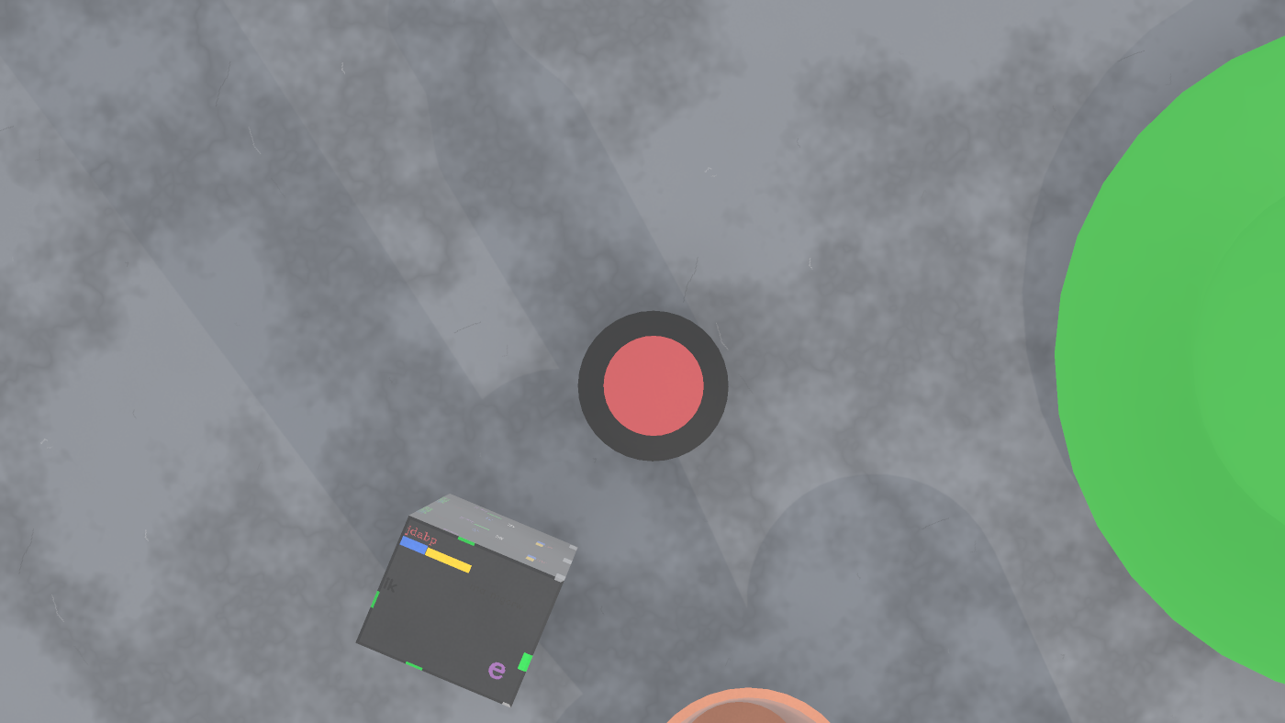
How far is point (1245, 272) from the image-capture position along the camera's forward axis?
1.04 m

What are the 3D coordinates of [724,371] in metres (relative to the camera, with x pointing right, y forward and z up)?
(0.025, 0.973, -0.003)

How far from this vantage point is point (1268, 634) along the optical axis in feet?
3.38

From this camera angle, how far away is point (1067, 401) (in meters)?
1.03

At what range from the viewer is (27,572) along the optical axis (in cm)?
104.7

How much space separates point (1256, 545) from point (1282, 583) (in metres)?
0.01

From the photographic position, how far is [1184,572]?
1031 mm

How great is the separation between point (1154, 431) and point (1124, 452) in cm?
1.3

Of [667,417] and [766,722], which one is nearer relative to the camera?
[667,417]

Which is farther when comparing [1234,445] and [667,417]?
[1234,445]

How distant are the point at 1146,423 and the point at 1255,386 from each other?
1.56 inches

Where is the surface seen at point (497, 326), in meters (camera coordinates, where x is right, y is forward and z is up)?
(-0.048, 1.048, 0.012)

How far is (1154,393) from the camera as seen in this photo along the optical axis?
1038 millimetres

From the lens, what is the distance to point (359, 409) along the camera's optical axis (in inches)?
41.23

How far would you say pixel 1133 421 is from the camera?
103.5 centimetres

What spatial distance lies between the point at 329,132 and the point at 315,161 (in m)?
0.01

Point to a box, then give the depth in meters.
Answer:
(467, 596), 0.861 meters

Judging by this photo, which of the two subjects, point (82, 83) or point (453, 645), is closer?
point (453, 645)
